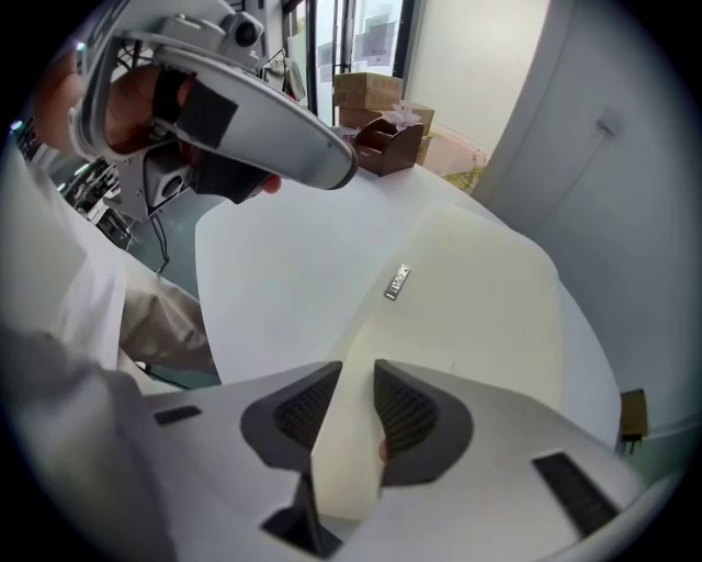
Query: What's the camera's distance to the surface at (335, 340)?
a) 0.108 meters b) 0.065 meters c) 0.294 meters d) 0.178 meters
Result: d
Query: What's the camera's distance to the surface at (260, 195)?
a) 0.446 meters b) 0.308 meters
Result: b
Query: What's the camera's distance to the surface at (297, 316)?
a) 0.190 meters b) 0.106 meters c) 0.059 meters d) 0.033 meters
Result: a
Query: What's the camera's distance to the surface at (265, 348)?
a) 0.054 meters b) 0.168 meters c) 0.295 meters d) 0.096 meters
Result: b
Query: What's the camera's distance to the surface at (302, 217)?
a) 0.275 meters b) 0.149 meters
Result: a
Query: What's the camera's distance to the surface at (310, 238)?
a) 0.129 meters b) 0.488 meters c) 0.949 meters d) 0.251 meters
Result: d
